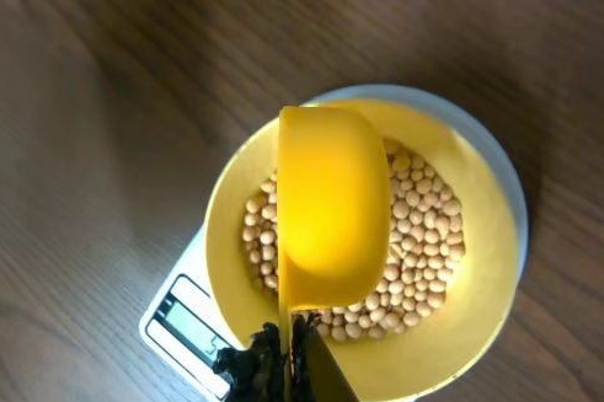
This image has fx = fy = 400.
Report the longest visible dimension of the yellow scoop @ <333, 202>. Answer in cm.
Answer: 5.3 cm
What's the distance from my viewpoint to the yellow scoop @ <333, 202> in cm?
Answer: 10.0 cm
